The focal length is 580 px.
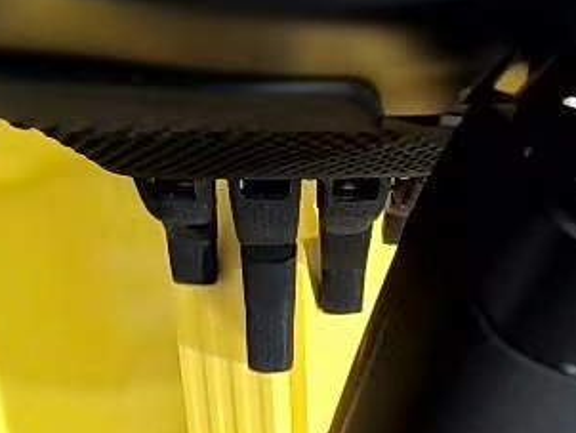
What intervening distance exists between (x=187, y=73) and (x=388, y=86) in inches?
0.85

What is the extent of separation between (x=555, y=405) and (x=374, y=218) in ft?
0.271

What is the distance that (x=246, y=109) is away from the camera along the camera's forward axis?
0.069 meters

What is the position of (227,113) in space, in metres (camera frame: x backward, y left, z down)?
(-0.070, 0.007, -0.012)

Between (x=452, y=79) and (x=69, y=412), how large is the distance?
642 millimetres

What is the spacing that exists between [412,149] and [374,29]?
0.033 meters

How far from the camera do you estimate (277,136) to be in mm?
84

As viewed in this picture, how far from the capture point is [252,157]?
0.090 meters

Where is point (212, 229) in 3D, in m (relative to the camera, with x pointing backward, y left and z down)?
(-0.159, 0.020, 0.004)

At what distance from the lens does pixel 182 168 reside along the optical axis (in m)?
0.096

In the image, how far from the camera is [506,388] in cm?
6.8

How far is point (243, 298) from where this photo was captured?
16.4cm

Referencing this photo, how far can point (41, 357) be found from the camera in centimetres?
57.8

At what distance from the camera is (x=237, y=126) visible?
0.247 ft

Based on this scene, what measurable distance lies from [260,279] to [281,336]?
1.8cm

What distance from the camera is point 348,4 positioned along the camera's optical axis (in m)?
0.056

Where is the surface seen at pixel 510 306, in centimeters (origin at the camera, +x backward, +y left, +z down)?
(-6.4, -2.5, 1.0)

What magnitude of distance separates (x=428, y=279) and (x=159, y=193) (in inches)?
3.19
